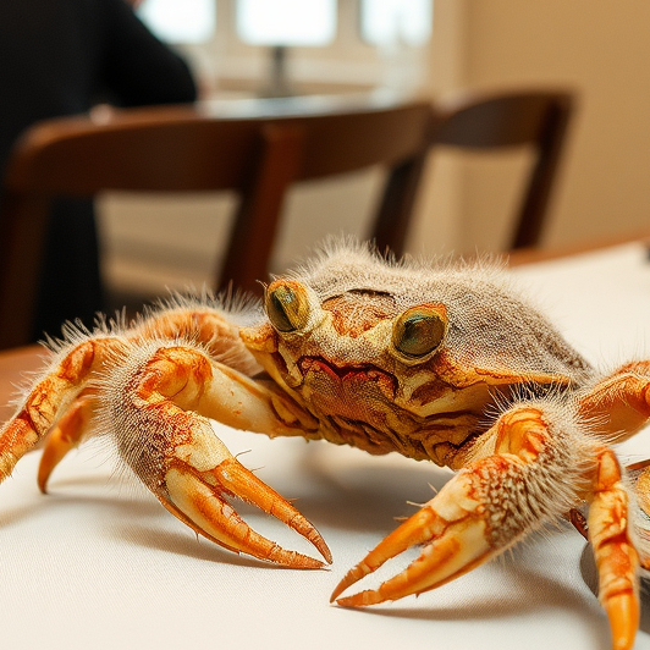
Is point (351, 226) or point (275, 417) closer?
point (275, 417)

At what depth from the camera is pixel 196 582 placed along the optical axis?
44cm

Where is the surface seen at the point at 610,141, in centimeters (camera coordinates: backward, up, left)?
(-348, 51, -79)

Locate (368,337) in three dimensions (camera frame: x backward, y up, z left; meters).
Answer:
(-0.42, 0.00, -0.01)

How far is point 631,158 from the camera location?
3.45m

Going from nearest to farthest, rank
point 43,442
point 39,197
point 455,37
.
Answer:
point 43,442, point 39,197, point 455,37

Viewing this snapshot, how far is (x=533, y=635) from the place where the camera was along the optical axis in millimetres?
400

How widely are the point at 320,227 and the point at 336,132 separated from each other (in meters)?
3.10

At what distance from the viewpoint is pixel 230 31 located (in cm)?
485

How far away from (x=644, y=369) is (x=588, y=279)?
2.06 feet

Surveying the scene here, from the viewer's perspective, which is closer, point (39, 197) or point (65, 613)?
point (65, 613)

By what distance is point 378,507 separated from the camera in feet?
1.70

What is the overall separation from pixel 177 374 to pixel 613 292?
2.10 feet

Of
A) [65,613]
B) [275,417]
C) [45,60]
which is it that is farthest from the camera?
[45,60]

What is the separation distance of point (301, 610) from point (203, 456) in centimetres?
6

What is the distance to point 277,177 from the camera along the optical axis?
125 centimetres

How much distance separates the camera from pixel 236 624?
405 millimetres

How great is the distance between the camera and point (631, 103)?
3.43m

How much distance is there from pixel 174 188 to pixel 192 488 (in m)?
0.81

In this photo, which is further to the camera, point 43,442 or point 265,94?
point 265,94

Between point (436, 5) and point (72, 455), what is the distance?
335cm

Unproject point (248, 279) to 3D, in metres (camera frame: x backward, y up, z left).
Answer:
(-1.28, 0.05, 0.08)

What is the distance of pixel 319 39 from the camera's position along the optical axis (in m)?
4.58
